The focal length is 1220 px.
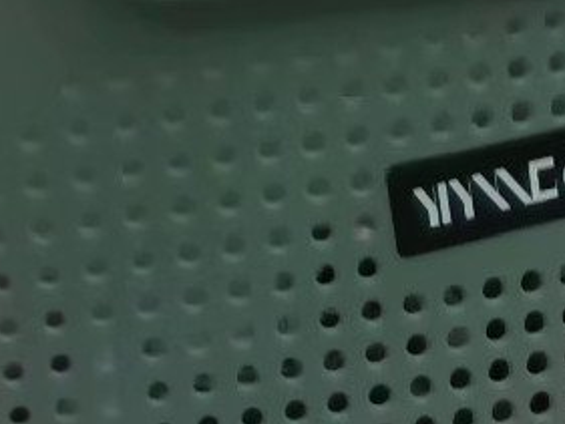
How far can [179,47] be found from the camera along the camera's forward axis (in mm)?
257

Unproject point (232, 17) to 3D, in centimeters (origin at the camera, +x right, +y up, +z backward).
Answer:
(-1.1, 4.1, -25.8)

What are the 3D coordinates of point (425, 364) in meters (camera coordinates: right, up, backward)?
(0.034, -0.036, -0.289)

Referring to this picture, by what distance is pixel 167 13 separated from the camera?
25.4 centimetres

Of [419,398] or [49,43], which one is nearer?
[49,43]

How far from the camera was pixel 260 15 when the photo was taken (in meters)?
0.260

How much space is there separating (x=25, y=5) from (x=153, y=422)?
9.6 centimetres

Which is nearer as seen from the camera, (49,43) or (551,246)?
(49,43)

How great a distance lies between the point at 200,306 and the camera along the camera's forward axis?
0.888ft

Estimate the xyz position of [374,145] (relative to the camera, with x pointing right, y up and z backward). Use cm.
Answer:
(2.1, 1.5, -27.6)

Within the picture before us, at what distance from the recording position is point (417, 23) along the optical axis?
273 millimetres

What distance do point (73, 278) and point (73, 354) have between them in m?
0.017

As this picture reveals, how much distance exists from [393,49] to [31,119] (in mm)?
81

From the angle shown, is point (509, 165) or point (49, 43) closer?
point (49, 43)

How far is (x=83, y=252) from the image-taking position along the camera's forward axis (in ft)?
0.855

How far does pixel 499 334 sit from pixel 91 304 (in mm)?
99

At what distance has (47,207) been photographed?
25.7 cm

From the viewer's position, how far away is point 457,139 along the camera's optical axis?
28.2 cm

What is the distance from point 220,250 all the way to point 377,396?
53 mm

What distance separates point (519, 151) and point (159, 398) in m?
0.101

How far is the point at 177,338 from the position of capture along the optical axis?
270 millimetres
